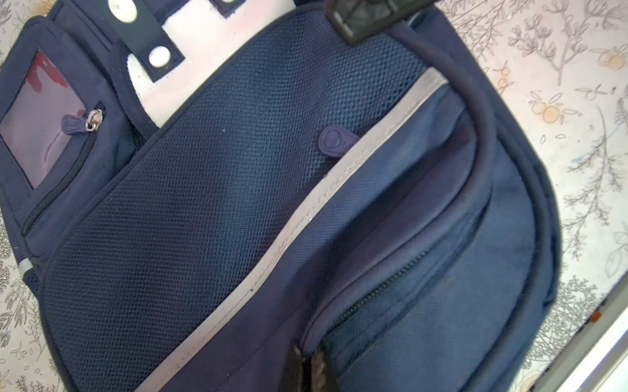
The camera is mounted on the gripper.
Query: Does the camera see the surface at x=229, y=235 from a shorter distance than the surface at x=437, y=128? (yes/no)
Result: No
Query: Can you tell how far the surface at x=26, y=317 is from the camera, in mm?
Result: Roughly 254 mm from the viewpoint.
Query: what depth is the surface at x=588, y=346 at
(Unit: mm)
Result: It's roughly 184 mm from the lens.
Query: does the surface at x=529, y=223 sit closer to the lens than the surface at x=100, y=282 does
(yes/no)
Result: Yes
